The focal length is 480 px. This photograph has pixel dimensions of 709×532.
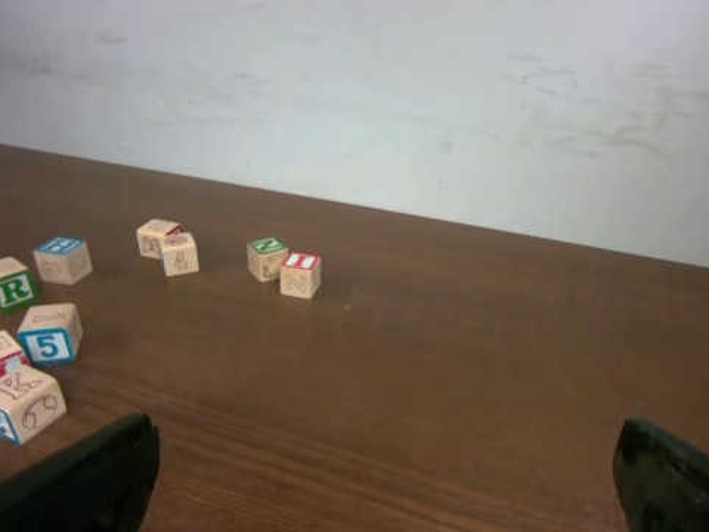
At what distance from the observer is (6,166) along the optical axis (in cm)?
70.0

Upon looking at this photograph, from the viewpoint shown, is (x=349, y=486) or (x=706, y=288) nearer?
(x=349, y=486)

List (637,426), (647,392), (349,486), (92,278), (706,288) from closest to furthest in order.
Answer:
(637,426) < (349,486) < (647,392) < (92,278) < (706,288)

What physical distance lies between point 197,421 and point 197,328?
0.336ft

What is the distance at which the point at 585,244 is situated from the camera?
58.9cm

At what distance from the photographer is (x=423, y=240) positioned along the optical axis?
57.7cm

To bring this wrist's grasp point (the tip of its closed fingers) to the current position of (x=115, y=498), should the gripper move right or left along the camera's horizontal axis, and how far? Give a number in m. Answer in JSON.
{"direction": "left", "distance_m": 0.046}

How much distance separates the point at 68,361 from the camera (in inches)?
14.22

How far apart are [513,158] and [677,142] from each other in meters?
0.177

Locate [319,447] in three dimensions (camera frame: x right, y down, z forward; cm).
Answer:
(-2.1, 11.4, 30.5)

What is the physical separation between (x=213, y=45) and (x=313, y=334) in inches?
16.29

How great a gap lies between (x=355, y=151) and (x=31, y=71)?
1.566 feet

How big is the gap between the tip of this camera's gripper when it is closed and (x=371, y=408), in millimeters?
248

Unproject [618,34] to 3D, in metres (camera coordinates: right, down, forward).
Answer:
(0.274, -0.241, 0.477)

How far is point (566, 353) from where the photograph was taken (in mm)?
398

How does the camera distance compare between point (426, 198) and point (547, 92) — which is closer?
point (547, 92)

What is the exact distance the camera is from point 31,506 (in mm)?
65

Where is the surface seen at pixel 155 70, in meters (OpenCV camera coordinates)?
(-0.260, -0.258, 0.644)

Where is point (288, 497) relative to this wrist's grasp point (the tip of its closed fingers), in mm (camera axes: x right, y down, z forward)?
(-43, 96, 179)

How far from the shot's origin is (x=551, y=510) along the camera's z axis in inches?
10.66

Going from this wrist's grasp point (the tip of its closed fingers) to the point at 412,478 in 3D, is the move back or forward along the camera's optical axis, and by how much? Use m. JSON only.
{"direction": "forward", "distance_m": 0.193}

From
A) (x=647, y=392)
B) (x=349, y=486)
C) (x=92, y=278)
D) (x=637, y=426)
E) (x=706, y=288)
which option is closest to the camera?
(x=637, y=426)

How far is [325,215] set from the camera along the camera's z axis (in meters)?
0.621

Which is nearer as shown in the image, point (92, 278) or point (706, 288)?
point (92, 278)

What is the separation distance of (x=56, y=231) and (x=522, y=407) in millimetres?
507

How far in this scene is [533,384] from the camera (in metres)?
0.363

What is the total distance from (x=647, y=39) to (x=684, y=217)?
20.9 centimetres
